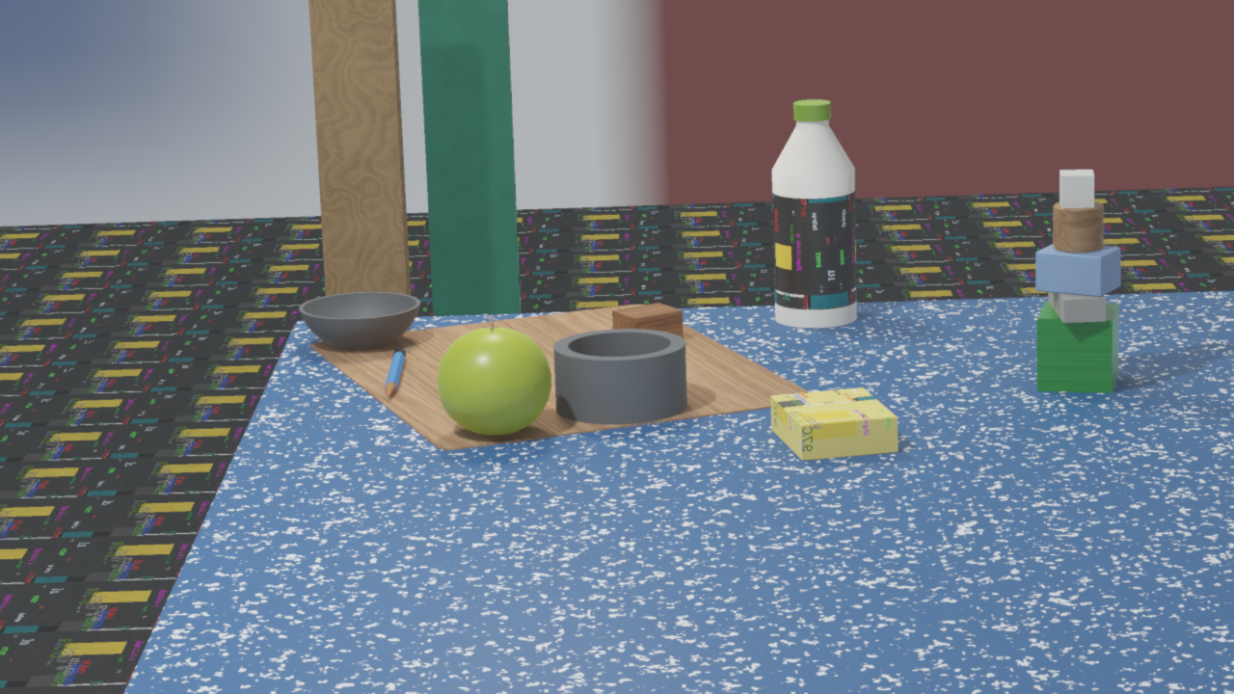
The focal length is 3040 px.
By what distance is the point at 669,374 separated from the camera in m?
2.205

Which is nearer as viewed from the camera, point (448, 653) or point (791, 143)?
point (448, 653)

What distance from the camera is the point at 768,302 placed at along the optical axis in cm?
593.3

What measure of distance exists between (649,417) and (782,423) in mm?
111

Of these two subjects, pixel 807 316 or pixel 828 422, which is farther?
pixel 807 316

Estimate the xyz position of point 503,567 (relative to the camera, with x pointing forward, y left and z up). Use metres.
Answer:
(1.884, 0.070, -0.137)

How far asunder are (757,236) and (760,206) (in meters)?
0.331

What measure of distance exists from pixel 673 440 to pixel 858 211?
15.298 ft

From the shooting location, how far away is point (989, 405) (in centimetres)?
222.0

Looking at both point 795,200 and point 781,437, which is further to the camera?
point 795,200

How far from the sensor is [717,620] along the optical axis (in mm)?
1773

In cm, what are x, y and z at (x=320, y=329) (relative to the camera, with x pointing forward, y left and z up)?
(242.8, 23.7, 1.4)

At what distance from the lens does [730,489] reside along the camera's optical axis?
203.3 cm

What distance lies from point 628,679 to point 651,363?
540 mm

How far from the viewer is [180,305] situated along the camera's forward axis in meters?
6.085

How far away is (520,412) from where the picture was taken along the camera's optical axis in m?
2.151

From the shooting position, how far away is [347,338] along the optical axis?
95.44 inches
